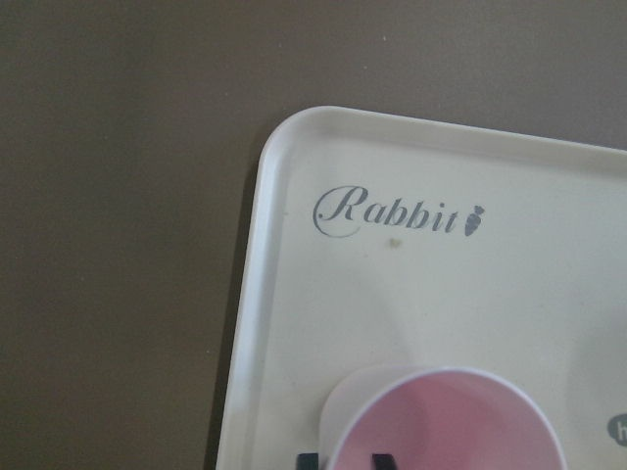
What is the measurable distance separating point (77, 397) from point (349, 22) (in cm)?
23.1

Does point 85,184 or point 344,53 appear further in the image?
point 344,53

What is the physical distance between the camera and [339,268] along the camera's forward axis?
225 mm

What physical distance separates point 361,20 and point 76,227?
0.594ft

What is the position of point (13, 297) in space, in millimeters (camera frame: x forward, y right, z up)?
(211, -140, -28)

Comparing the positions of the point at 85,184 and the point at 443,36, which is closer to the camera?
the point at 85,184

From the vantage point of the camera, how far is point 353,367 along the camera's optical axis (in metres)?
0.219

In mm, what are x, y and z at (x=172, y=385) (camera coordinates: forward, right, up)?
(212, -66, -69)

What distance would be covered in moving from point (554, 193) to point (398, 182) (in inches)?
3.34

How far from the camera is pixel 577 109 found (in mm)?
251

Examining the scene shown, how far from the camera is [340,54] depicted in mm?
242

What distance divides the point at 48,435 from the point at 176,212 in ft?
0.379

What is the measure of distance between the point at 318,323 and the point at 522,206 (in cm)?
12.3

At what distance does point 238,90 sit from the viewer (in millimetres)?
234

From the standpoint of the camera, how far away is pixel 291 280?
22.2 centimetres

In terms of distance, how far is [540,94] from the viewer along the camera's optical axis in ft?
0.820

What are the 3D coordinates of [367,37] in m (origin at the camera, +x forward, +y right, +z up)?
(0.245, 0.029, 0.108)

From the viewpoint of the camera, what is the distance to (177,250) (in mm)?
221

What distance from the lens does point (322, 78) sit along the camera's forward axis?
24.0cm

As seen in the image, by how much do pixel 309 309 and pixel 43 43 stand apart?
189mm

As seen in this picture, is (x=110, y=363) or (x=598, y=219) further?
(x=598, y=219)
